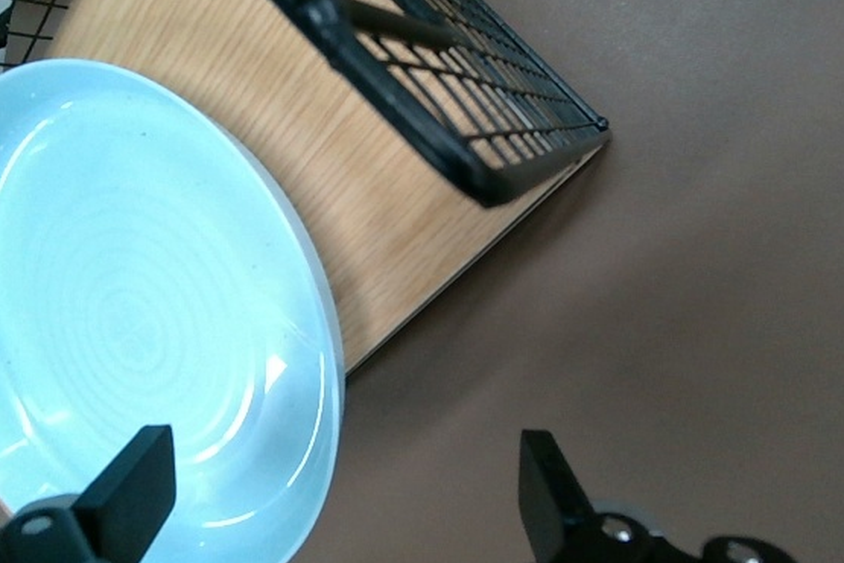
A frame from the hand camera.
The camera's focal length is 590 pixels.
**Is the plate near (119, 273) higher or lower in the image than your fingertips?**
The plate near (119, 273) is higher in the image.

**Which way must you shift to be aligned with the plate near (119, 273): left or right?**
Left, I think.

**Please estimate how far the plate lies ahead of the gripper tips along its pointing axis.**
5.1 cm.

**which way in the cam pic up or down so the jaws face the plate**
It's up.

